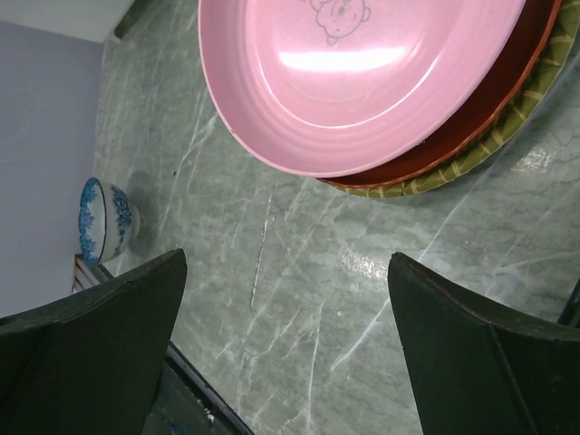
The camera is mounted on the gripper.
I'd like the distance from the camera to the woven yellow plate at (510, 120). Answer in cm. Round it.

16

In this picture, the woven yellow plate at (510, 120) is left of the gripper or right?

right

